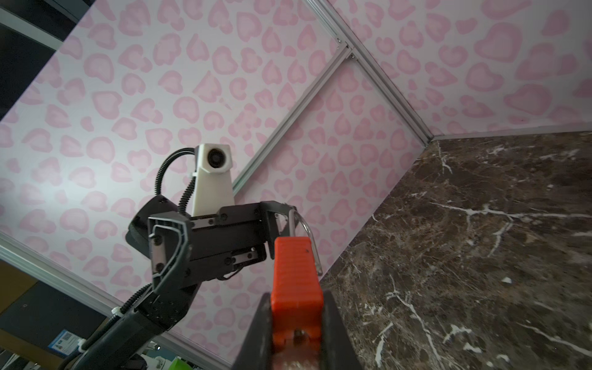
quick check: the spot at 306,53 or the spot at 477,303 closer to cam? The spot at 477,303 is closer to the camera.
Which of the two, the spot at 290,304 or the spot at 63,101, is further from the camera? The spot at 63,101 is farther.
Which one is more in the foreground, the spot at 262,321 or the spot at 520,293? The closer one is the spot at 262,321.
